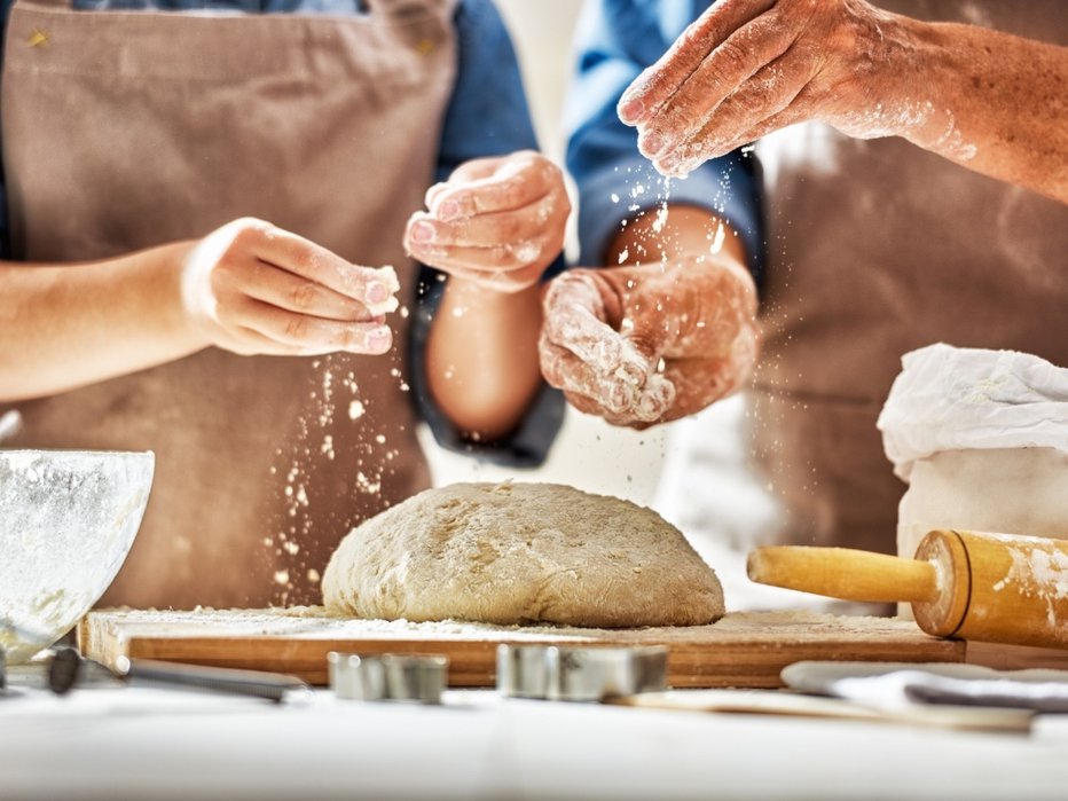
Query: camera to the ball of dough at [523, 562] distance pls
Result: 1.09 metres
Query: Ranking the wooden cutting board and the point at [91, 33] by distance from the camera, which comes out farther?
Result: the point at [91, 33]
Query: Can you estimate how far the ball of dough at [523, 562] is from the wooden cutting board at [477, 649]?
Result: 0.09 metres
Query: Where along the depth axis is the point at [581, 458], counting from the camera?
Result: 1.48 metres
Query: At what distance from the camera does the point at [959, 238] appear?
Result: 1.48 metres
